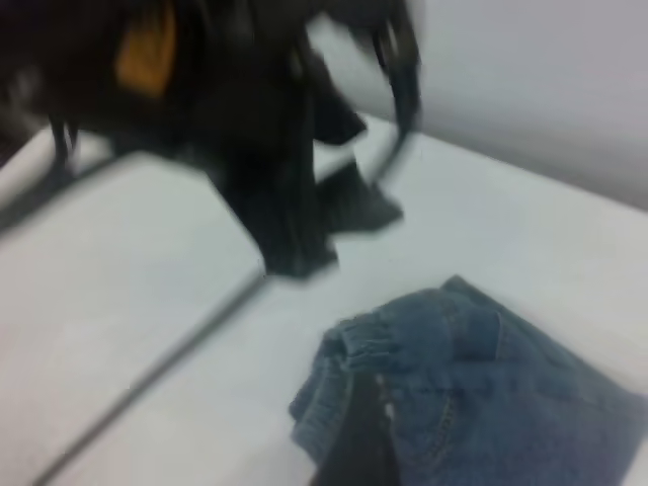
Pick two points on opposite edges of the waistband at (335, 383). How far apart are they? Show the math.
Physical size ≈ 13.1 cm
Edge pixels: (292, 437), (384, 323)
Size in the image = √((384 − 292)² + (437 − 323)²) = 146 px
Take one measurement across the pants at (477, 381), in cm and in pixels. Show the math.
Physical size ≈ 25.2 cm
Edge pixels: (306, 381), (612, 381)
Size in the image = 612 − 306 = 306 px
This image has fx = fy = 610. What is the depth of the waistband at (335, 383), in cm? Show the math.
Distance = focal length × physical size ÷ size in the image = 610 × 13.1 ÷ 146 = 54.7 cm
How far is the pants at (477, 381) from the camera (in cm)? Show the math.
Distance = focal length × physical size ÷ size in the image = 610 × 25.2 ÷ 306 = 50.2 cm
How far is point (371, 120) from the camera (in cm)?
73.5
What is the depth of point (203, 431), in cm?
58.5
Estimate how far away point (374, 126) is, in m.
0.729
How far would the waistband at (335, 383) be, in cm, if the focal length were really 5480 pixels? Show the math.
Distance = focal length × physical size ÷ size in the image = 5480 × 13.1 ÷ 146 = 491.7 cm
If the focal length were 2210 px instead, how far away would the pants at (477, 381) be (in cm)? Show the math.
Distance = focal length × physical size ÷ size in the image = 2210 × 25.2 ÷ 306 = 182.0 cm
